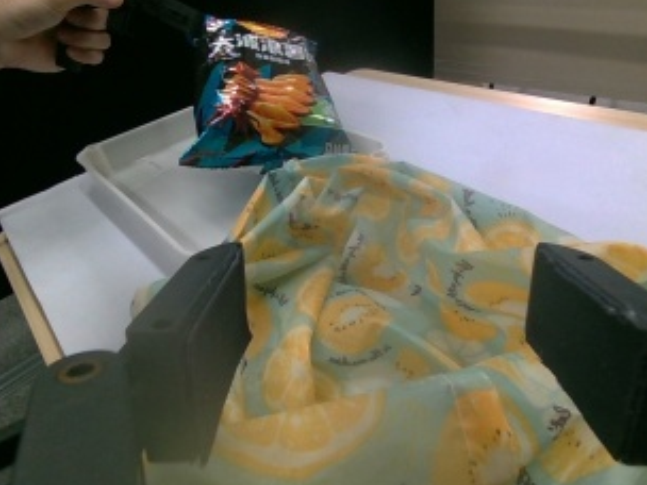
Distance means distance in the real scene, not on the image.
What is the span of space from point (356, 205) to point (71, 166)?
1.041 m

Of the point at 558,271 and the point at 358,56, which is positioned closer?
the point at 558,271

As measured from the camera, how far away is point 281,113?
1.351 feet

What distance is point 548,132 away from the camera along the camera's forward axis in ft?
1.486

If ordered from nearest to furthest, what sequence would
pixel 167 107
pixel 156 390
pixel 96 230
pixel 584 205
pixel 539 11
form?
pixel 156 390
pixel 584 205
pixel 96 230
pixel 167 107
pixel 539 11

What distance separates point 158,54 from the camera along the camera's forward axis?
42.39 inches

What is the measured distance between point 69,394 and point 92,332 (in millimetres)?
326

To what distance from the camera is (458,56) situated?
1497 millimetres

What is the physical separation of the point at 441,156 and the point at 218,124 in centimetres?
21.7

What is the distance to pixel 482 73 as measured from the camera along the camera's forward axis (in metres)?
1.484

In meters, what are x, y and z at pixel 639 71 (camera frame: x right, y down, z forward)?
(0.870, -0.472, 1.223)

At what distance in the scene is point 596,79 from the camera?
51.03 inches

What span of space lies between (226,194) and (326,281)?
262 mm

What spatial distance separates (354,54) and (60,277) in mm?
1090

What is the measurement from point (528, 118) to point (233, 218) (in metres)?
0.329

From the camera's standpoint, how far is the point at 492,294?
20.6 cm

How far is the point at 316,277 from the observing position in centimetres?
24.5

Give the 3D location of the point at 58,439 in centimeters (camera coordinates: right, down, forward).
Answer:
(-2.9, 2.2, 5.2)

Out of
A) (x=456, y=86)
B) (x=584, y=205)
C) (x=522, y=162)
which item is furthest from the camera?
(x=456, y=86)

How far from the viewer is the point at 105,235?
0.461 m

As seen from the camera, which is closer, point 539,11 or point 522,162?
point 522,162

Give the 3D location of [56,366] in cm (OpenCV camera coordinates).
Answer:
(-3.7, 1.7, 6.6)

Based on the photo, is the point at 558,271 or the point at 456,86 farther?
the point at 456,86
